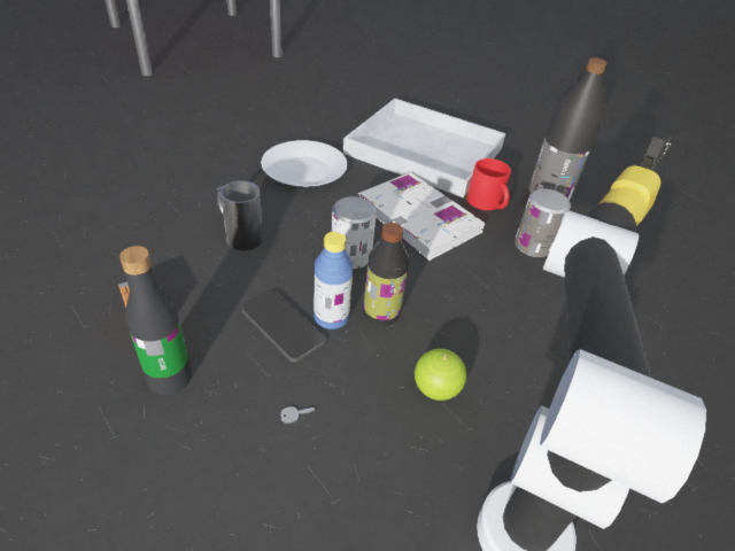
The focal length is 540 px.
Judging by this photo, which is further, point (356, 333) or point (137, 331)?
point (356, 333)

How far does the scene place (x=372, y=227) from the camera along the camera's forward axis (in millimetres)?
912

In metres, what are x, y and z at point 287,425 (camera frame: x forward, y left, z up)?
(0.723, 0.107, -0.201)

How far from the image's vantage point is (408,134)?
4.339ft

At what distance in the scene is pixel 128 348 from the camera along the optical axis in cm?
79.5

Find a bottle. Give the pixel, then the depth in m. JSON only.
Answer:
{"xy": [386, 277], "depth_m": 0.791}

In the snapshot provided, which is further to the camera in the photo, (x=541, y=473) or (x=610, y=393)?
(x=541, y=473)

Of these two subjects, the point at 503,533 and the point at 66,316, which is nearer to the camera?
the point at 503,533

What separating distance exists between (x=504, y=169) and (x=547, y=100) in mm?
558

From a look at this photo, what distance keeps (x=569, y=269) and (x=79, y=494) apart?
24.78 inches

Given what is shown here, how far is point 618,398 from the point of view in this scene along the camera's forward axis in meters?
0.376

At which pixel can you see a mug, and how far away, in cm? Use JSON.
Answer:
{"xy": [487, 187], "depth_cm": 108.5}

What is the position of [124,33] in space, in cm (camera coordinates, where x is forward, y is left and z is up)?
(165.4, 74.6, 74.2)

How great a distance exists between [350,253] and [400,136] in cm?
50.5

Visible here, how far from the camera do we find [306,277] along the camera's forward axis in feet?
3.062

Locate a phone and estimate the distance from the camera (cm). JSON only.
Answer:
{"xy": [284, 326], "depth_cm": 83.7}

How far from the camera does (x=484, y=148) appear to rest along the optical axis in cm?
130.2

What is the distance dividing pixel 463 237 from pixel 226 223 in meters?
0.438

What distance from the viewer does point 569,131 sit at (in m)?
0.982

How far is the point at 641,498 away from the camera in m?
0.685

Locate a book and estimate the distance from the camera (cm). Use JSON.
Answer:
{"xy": [423, 215], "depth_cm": 105.0}
